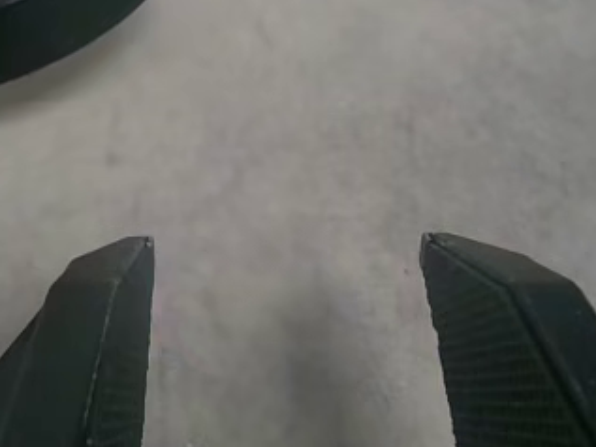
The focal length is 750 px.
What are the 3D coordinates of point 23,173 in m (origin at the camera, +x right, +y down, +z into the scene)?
(-0.056, -0.010, 0.145)

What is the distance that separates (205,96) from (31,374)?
10.7 cm

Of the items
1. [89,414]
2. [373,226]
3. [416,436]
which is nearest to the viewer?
[89,414]

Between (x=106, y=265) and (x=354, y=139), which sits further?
(x=354, y=139)

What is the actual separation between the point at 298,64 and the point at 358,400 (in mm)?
86

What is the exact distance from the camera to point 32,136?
5.96 inches

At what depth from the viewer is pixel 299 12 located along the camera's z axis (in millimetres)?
189

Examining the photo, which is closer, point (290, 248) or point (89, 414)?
point (89, 414)

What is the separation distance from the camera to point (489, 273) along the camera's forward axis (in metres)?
0.086

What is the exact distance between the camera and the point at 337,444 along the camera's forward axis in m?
0.118

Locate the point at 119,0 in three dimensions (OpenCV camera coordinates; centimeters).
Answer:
(-3.5, -4.4, 14.1)

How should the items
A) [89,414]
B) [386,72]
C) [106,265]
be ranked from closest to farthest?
[89,414], [106,265], [386,72]

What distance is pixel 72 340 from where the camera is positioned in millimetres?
72

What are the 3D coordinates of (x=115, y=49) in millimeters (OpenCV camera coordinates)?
(-43, -42, 172)

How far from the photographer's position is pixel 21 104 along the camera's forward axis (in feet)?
0.515

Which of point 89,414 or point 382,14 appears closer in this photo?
point 89,414

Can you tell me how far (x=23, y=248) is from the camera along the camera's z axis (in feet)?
0.438

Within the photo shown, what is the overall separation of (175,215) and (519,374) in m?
0.083

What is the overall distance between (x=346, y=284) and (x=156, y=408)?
0.042 m

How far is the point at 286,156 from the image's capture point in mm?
156

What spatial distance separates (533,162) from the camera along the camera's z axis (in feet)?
0.537

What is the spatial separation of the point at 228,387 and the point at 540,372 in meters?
0.061

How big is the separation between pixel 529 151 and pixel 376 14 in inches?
2.17
